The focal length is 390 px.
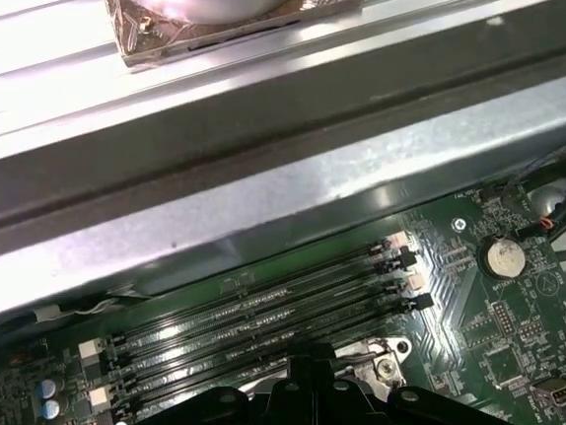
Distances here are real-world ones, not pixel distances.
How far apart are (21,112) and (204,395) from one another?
21.3 cm

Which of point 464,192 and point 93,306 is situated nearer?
point 93,306

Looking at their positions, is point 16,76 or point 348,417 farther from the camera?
point 16,76

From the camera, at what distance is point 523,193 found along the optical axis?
0.212 metres

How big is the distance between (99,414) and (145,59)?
19.7cm

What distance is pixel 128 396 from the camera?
0.581ft

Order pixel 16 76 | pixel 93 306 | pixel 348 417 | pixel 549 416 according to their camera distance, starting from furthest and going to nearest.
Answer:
1. pixel 16 76
2. pixel 549 416
3. pixel 93 306
4. pixel 348 417

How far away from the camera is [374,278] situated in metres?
0.198

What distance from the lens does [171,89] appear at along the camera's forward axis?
23.7 cm

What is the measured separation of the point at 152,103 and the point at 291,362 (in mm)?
176

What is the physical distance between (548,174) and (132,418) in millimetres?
261

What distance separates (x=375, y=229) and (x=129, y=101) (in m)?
0.165

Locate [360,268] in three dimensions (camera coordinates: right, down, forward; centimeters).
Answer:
(3.9, 2.9, 19.9)

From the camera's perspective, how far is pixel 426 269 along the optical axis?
20.2 centimetres

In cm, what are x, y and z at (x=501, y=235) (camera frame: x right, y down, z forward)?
(11.4, 1.2, 20.0)

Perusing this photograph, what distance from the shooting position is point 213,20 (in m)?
0.242

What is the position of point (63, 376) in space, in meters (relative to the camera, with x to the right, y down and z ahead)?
(-0.105, 0.078, 0.186)

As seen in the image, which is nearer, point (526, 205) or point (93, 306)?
point (93, 306)

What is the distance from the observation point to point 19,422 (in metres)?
0.182

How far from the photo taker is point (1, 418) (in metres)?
0.182

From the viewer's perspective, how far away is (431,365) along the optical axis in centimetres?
19.3

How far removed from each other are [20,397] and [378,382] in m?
0.170

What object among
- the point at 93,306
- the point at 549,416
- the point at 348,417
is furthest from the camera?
the point at 549,416
